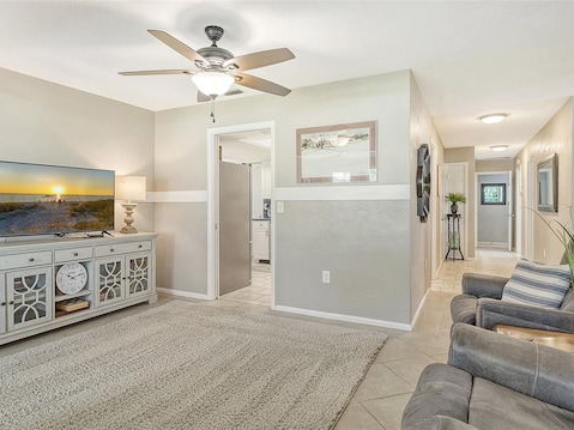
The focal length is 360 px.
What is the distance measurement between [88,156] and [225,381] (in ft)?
9.55

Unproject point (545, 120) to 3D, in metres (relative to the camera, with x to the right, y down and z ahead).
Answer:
(3.62, -1.33, 5.10)

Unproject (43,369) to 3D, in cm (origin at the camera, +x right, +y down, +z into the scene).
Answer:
(-166, 106, 244)

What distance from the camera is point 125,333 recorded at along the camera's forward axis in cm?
312

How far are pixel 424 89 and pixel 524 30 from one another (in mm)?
1246

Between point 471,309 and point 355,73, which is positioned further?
point 355,73

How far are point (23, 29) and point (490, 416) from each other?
3411mm

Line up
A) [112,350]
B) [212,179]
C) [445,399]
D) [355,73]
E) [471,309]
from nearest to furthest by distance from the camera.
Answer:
[445,399] < [471,309] < [112,350] < [355,73] < [212,179]

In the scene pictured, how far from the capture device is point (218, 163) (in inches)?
172

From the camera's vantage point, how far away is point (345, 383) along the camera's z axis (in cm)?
227

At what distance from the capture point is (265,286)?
500cm

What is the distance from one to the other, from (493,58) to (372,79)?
3.21 feet

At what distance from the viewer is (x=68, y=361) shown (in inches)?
101

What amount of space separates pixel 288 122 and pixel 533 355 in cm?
298

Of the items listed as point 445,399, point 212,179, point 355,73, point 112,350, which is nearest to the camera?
point 445,399

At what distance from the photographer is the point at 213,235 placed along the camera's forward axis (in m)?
4.33

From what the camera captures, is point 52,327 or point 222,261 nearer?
point 52,327

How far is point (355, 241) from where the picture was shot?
3.48 metres

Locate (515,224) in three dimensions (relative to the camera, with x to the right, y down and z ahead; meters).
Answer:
(5.56, 0.23, 8.85)

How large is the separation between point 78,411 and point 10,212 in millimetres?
1935

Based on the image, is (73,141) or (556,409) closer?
(556,409)

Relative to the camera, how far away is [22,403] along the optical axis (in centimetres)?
203

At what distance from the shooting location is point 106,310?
3.57 m
